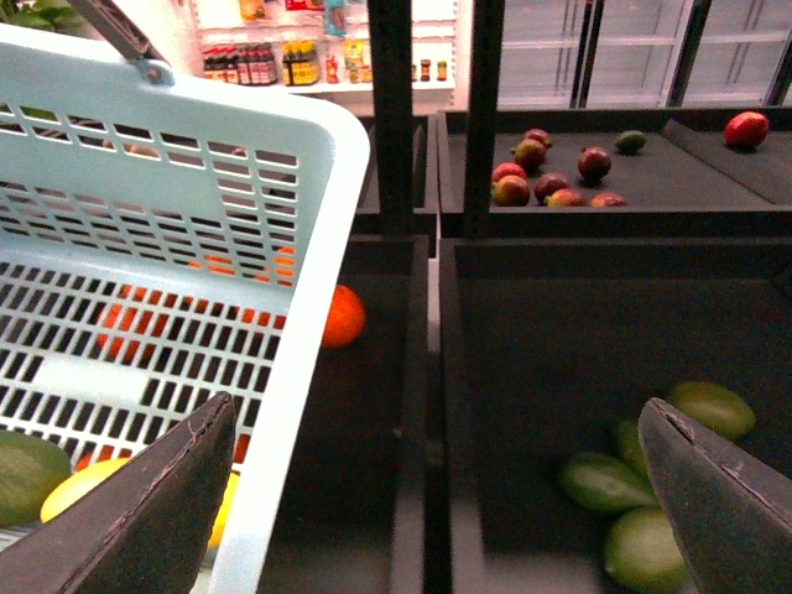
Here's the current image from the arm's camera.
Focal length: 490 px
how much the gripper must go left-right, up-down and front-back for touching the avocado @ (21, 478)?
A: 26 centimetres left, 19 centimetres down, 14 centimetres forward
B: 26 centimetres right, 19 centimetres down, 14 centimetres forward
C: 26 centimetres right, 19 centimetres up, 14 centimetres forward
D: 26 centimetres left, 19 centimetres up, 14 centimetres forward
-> A
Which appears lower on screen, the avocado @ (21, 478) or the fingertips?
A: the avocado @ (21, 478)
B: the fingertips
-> A
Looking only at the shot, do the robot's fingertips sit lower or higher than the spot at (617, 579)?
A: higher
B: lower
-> A
